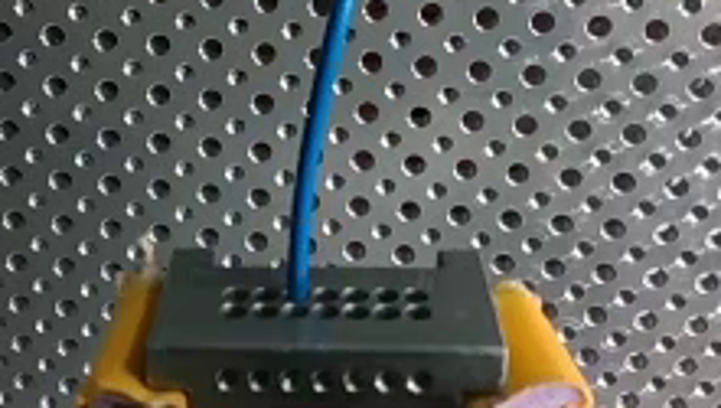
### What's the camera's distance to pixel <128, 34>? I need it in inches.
14.2 inches

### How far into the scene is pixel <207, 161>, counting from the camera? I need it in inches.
15.1 inches

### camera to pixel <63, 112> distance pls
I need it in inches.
14.8 inches

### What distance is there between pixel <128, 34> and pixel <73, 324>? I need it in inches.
5.3 inches

